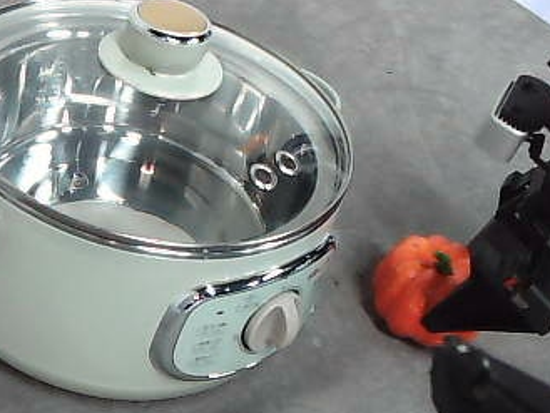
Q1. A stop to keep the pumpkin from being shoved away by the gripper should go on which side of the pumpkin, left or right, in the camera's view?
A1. right

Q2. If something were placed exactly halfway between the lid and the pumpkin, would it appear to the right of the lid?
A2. yes

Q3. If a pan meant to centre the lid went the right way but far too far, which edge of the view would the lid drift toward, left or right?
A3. right

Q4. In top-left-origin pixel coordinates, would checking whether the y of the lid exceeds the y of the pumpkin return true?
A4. no

